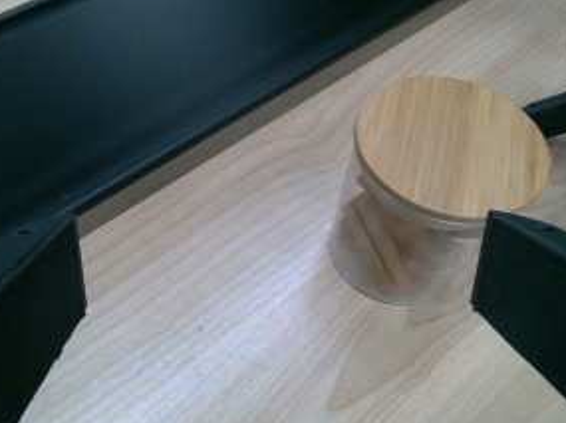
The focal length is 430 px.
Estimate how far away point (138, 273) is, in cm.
20.1
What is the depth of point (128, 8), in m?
0.312
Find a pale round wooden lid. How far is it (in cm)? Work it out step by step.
Pixel: (453, 149)
Opposite edges: (358, 148), (547, 148)
Apparent size = 547 - 358 = 189 px
Actual size ≈ 6.1 cm
Distance from the camera = focal length * actual size / apparent size = 430 * 6.1 / 189 = 13.9 cm
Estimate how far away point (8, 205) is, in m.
0.222
